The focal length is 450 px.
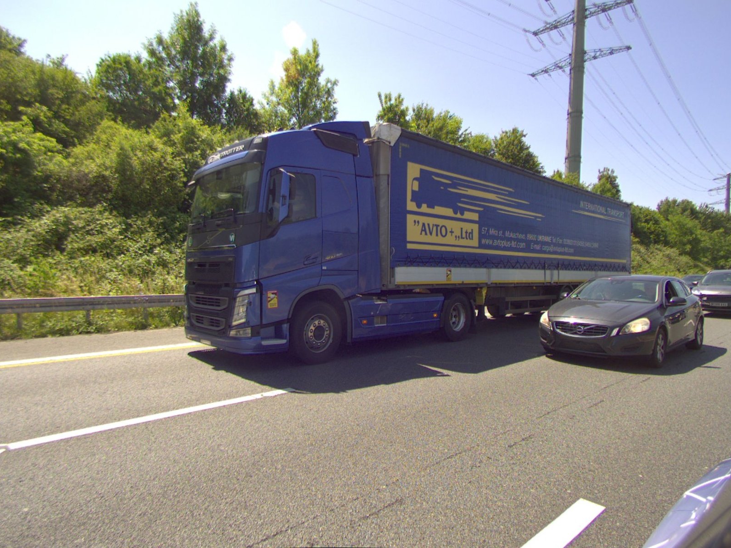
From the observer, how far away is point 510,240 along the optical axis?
11.2 meters

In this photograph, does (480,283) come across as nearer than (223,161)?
No

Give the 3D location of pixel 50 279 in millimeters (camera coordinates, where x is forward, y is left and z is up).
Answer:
(11178, 8104, -142)

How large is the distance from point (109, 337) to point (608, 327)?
31.1 feet

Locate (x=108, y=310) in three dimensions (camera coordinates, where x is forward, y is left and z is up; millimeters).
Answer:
(11094, 6502, -894)

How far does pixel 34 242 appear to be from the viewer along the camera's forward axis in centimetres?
1238

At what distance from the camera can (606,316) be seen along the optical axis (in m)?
7.42

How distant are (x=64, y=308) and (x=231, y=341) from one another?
5.69m

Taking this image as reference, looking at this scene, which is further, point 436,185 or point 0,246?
point 0,246

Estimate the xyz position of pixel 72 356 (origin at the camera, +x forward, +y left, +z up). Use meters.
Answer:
(7.22, 4.85, -1.32)

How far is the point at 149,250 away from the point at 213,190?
826cm

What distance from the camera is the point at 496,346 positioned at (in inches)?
351

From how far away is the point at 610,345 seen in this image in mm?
7323

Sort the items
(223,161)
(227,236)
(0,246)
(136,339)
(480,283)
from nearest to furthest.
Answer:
(227,236) < (223,161) < (136,339) < (480,283) < (0,246)

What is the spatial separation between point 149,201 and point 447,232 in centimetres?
1299

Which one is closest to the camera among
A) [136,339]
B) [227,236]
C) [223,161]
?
[227,236]

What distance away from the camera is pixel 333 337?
7352 mm

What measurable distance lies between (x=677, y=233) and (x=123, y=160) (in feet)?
267

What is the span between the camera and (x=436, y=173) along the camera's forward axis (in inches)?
361

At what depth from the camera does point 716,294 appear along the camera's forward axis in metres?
16.7

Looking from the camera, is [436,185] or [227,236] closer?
[227,236]

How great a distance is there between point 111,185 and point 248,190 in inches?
390

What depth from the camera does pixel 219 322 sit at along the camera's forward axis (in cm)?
730
